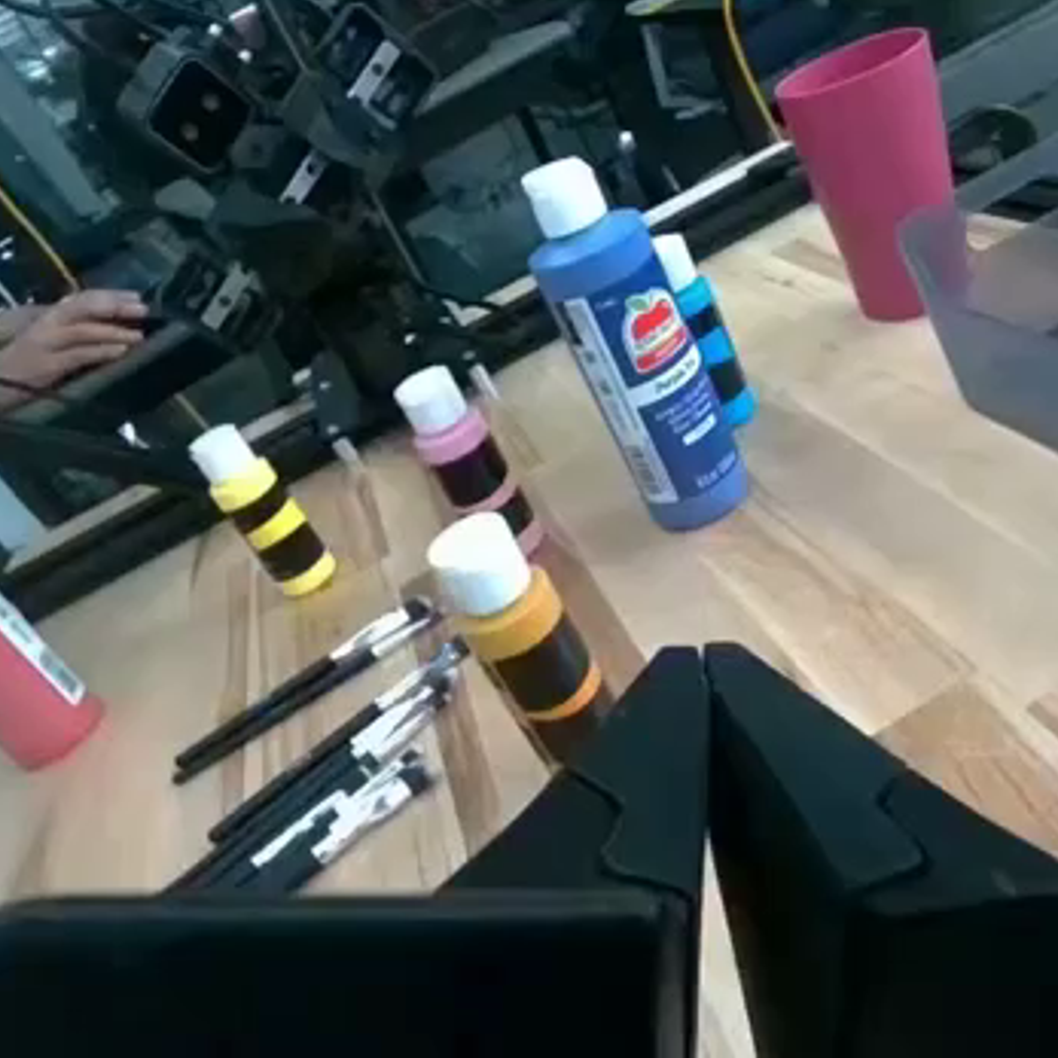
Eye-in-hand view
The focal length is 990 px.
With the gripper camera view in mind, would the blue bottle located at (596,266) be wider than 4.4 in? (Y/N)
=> N.
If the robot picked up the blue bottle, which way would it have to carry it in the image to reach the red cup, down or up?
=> Up.
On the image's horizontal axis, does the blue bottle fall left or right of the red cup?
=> Left.
